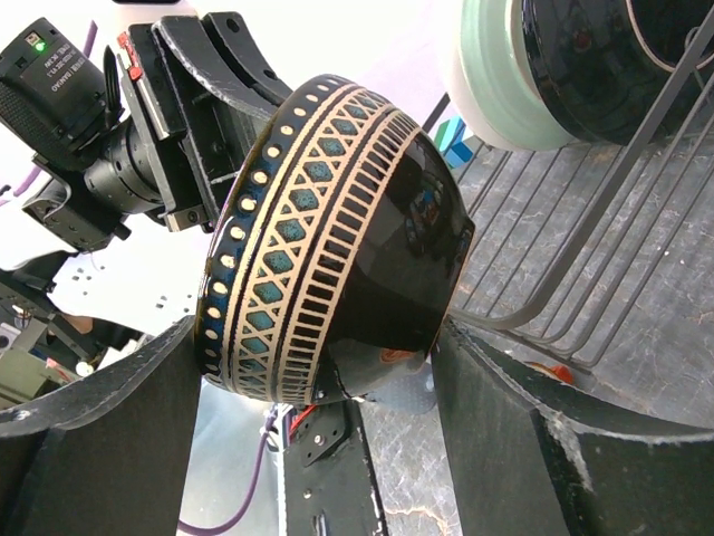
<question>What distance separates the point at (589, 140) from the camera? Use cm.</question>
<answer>The point at (589, 140) sits about 35.7 cm away.</answer>
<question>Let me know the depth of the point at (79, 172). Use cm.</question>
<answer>I'd say 29.6 cm.</answer>
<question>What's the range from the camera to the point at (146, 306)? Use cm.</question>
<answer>50.3 cm from the camera.</answer>
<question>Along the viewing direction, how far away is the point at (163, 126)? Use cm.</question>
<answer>About 21.4 cm from the camera.</answer>
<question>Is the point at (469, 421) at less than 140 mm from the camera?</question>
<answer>Yes</answer>
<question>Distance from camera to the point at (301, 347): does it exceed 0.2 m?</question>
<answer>No</answer>
